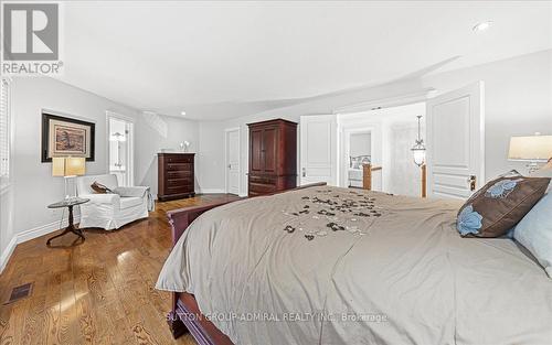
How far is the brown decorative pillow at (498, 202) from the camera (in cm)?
92.1
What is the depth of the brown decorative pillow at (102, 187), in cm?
367.0
